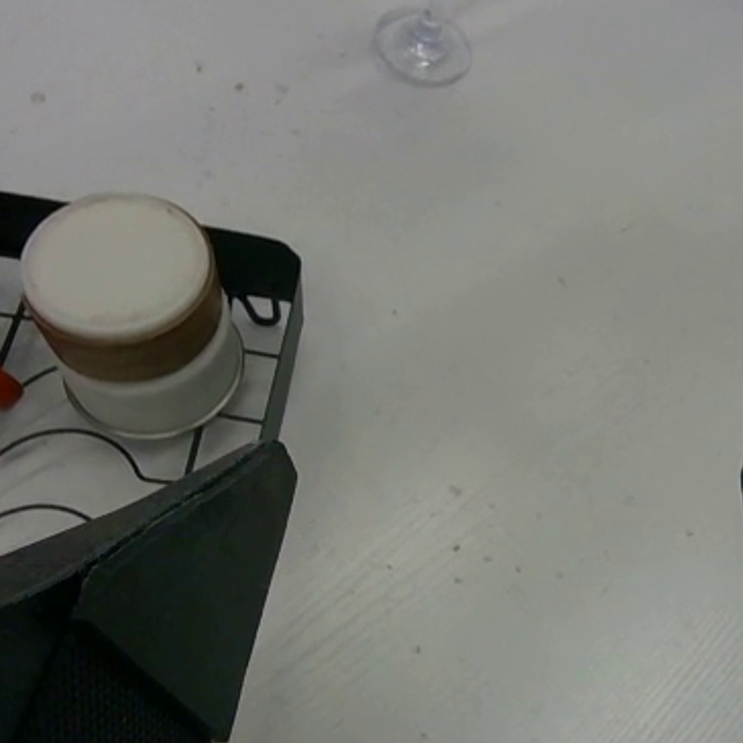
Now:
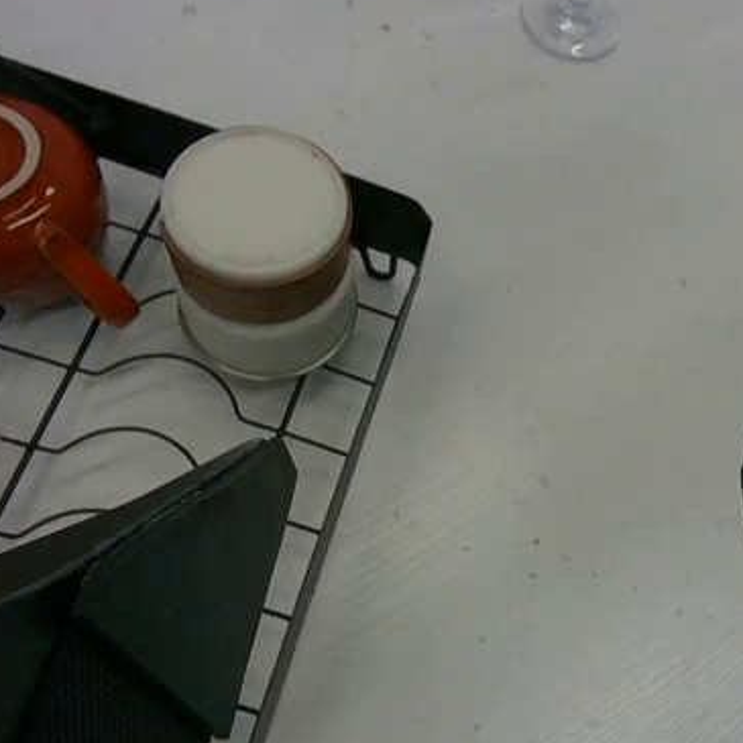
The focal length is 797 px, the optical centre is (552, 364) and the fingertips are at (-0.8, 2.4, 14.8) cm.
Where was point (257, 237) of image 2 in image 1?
[122, 296]
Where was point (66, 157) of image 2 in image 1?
out of view
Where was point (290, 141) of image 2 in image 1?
[142, 202]
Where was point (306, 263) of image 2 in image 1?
[174, 313]
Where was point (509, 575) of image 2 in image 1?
[435, 584]
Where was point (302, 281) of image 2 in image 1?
[174, 332]
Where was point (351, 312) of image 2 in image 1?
[238, 358]
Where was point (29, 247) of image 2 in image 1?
out of view
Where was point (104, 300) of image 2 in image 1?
out of view
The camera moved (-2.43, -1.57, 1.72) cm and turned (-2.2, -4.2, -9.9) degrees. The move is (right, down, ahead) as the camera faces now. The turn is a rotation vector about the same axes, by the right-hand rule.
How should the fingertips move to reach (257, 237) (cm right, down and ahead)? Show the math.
Same point in image 1: (122, 296)
Lens distortion: too large to triangulate
Depth by eye ≈ 27.7 cm
Right of the camera = (x - centre x) × depth / focal length = (257 - 552) × 27.7 / 797 = -10.3 cm
Down from the camera = (y - centre y) × depth / focal length = (237 - 364) × 27.7 / 797 = -4.4 cm
Offset = (right, down, depth) - fingertips = (-10.3, -4.4, 27.7) - (-0.8, 2.4, 14.8) = (-9.5, -6.8, 12.9) cm
If I closed now, would that point be between the fingertips? no
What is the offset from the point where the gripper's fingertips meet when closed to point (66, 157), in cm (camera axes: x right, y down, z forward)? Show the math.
Same point in image 1: out of view, so can't triangulate
Depth by eye ≈ 30.9 cm
Right of the camera ≈ -19.1 cm
Down from the camera ≈ -8.1 cm
Offset = (right, down, depth) - fingertips = (-19.1, -8.1, 30.9) - (-0.8, 2.4, 14.8) = (-18.3, -10.5, 16.1) cm
If I closed now, would that point be between the fingertips? no
